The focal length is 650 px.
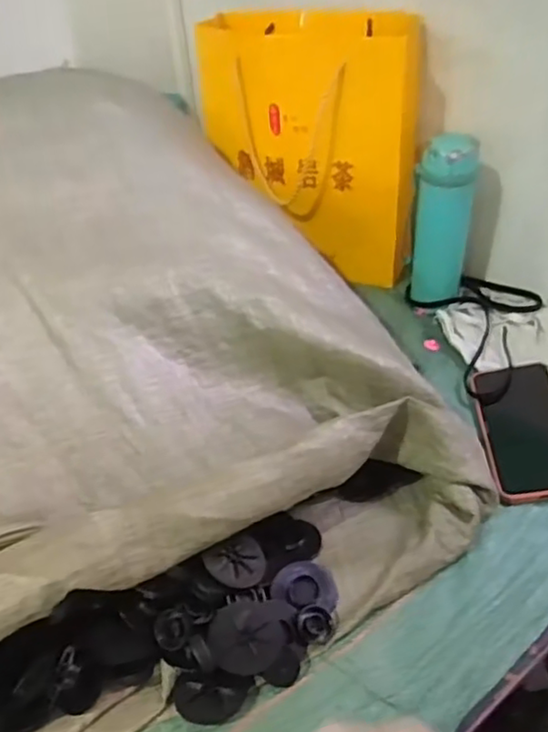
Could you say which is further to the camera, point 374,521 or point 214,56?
point 214,56

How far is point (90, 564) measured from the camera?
0.403 meters

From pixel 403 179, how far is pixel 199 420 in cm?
38.8

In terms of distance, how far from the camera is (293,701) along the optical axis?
0.420 m

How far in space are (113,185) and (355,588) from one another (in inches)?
15.62

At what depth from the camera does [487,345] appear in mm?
693

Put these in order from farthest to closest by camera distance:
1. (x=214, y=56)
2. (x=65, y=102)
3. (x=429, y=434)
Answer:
(x=214, y=56) → (x=65, y=102) → (x=429, y=434)

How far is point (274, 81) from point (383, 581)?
535mm

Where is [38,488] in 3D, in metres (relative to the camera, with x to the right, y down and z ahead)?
(-0.179, 0.097, 0.490)

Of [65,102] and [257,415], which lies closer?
[257,415]

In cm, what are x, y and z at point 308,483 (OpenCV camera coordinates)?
(2.6, 9.2, 48.5)

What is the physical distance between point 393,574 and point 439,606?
45mm

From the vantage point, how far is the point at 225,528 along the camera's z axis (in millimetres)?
454

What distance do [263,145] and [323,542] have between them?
46.7 cm

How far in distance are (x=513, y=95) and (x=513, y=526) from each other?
429mm

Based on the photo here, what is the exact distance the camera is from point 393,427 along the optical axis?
1.771 feet

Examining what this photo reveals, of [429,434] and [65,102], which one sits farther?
[65,102]

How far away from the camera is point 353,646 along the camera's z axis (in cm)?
45.0

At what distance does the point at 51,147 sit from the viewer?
2.002 feet

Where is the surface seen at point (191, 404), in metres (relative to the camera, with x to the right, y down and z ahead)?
(-0.070, 0.038, 0.562)

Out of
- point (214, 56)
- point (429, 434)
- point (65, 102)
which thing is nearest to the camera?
point (429, 434)

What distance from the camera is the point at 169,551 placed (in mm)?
436

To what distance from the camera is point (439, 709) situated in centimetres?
40.8
